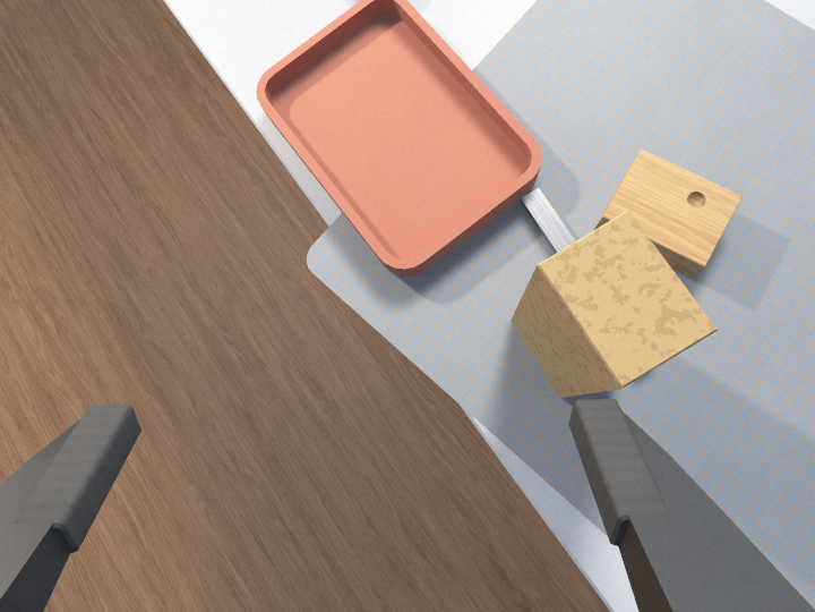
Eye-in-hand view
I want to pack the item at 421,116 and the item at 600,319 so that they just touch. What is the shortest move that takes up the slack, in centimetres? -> 6 cm
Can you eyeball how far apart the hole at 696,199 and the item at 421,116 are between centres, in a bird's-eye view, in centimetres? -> 21 cm
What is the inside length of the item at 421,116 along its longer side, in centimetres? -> 17 cm
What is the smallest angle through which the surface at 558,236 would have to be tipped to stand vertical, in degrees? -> 90 degrees
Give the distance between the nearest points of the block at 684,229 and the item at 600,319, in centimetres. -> 4 cm
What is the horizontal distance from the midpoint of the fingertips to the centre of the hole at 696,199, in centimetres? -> 21 cm
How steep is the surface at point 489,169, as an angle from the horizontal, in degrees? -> 0 degrees
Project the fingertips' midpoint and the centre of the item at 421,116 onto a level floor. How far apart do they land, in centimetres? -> 20 cm
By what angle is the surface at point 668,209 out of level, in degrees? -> 0 degrees
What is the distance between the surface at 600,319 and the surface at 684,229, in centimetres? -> 16 cm
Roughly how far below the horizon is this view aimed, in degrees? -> 77 degrees
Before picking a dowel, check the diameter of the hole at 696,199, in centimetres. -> 1 cm
